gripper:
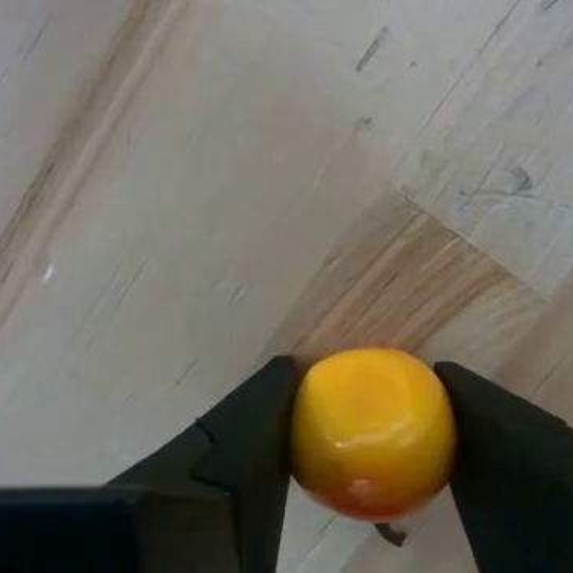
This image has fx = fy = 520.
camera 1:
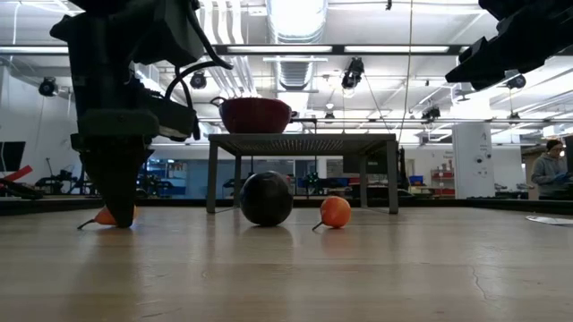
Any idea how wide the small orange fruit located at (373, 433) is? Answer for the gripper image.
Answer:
2.7 centimeters
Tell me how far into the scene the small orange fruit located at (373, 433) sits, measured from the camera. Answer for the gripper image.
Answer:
7.8 centimeters
